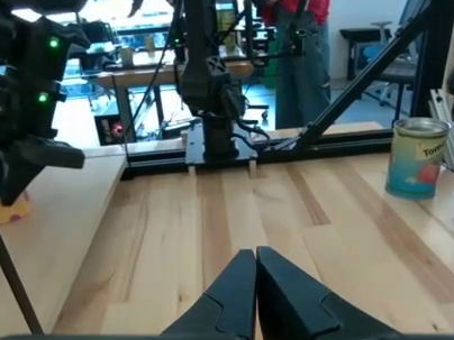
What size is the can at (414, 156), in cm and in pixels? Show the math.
Physical size ≈ 11.3 cm
Edges: (405, 198), (424, 118)
Apparent size = √((424 − 405)² + (198 − 118)²) = 82 px
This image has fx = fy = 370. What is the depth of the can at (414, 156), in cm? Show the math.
Distance from the camera = focal length × physical size ÷ apparent size = 370 × 11.3 ÷ 82 = 51.0 cm
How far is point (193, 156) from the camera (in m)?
0.66
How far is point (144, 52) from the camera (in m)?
2.23
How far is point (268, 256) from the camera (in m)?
0.10
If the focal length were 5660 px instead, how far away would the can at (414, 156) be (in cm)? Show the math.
Distance from the camera = focal length × physical size ÷ apparent size = 5660 × 11.3 ÷ 82 = 780.0 cm
